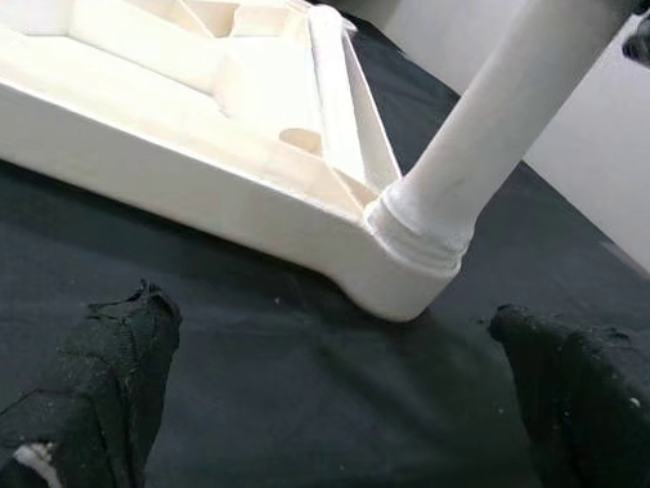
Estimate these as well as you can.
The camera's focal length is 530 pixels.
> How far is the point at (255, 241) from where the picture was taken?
24 cm
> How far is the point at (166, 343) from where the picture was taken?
9 cm
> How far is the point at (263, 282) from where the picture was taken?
23 cm
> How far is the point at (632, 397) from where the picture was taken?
7 cm
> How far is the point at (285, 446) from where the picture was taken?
18 cm
